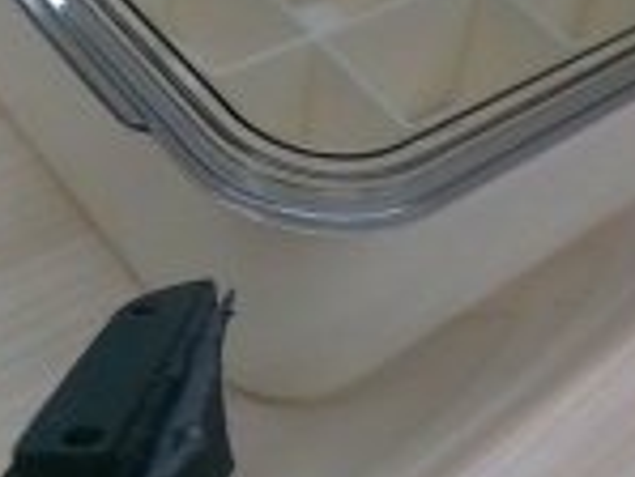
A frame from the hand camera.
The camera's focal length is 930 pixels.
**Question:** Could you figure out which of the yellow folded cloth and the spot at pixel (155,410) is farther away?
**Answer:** not in this picture

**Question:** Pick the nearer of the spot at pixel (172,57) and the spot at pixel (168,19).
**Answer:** the spot at pixel (172,57)

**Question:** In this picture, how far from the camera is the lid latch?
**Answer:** 0.165 metres

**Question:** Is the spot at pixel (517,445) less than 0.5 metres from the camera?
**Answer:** yes

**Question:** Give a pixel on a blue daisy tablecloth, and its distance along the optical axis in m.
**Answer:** not in view

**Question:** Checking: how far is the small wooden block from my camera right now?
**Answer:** no small wooden block in this image

